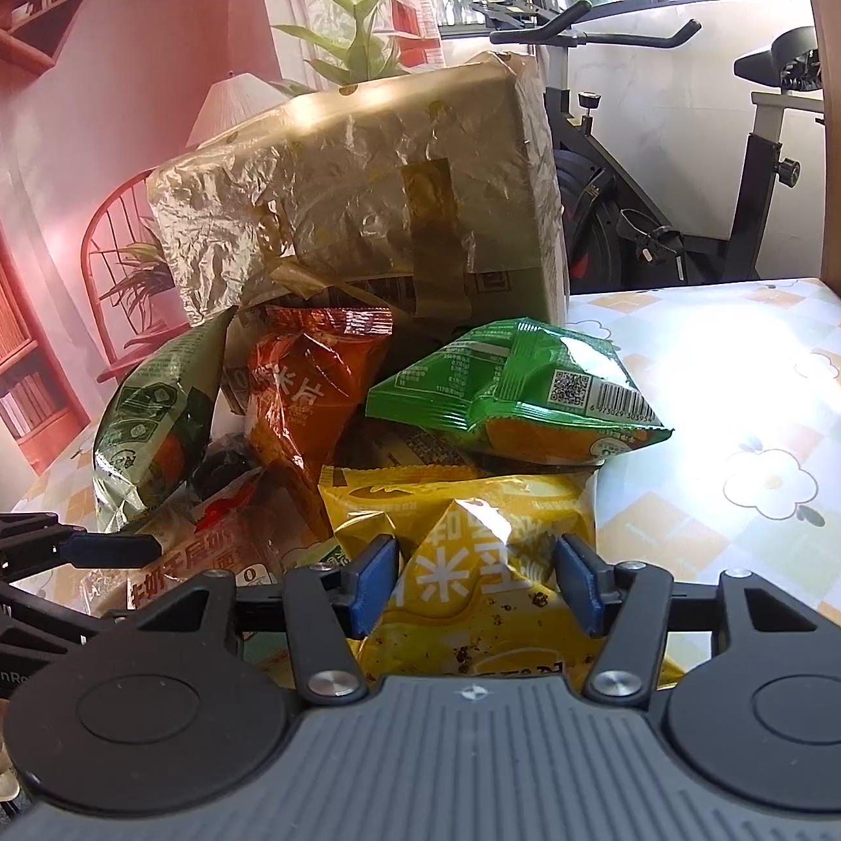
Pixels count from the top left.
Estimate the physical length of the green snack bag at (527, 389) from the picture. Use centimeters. 10.4 cm
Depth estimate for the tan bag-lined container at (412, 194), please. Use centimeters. 23.9 cm
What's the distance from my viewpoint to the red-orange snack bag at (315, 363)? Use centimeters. 24.6 cm
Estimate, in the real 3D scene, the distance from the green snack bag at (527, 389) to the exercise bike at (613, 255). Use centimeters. 99.6 cm
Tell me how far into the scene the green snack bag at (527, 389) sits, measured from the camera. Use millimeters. 192 mm
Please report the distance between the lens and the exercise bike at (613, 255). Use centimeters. 105.5 cm
